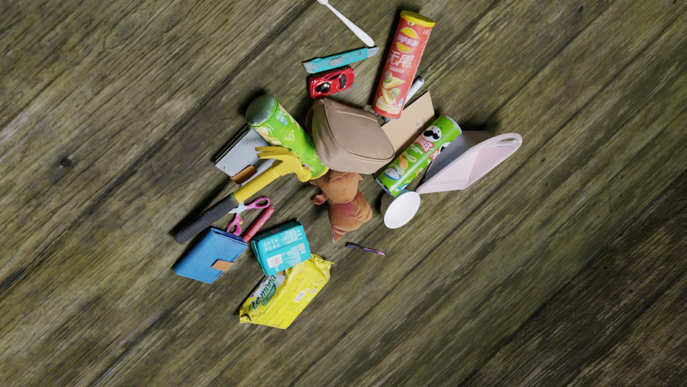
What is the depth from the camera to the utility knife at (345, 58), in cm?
97.6
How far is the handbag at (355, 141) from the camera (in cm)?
101.7
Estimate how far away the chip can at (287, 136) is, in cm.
98.1
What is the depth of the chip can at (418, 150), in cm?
122.9
